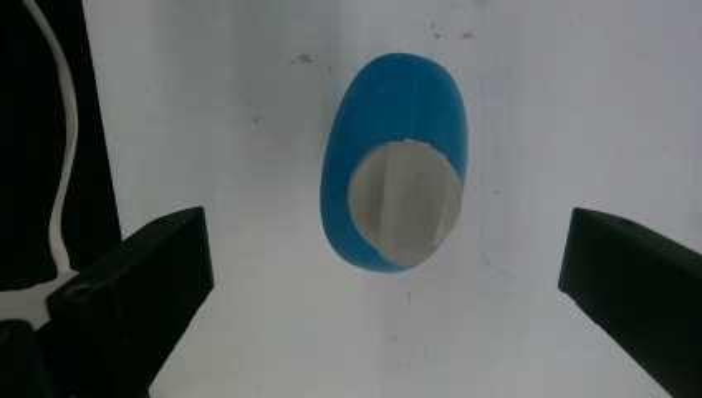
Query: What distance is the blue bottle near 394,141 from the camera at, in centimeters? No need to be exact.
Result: 10
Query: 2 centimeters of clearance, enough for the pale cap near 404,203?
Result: No
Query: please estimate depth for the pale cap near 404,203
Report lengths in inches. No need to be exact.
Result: 4
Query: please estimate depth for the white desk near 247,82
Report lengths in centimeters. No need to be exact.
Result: 28
